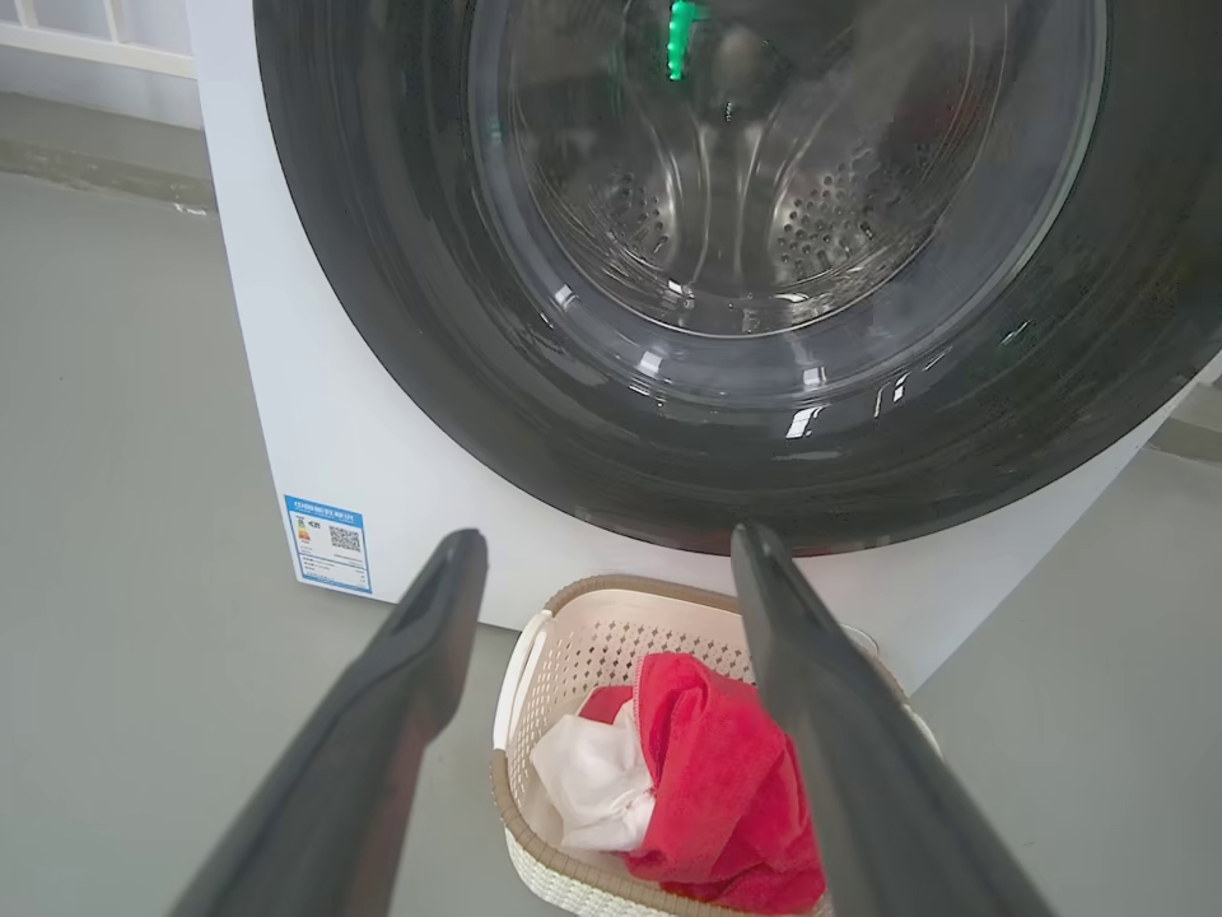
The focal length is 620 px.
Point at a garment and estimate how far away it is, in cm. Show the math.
Location: (588, 753)
Edge pixels: (577, 716), (612, 851)
Size in pixels = √((612 − 577)² + (851 − 716)²) = 139 px
Physical size ≈ 9.7 cm
Distance = focal length × physical size ÷ size in pixels = 620 × 9.7 ÷ 139 = 43.3 cm
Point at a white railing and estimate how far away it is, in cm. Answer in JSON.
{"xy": [107, 49], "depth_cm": 95.8}
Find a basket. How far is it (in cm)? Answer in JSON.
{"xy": [616, 619], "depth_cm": 52.2}
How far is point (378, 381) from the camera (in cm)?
42.4
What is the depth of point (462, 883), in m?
0.455
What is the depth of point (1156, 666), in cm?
83.9
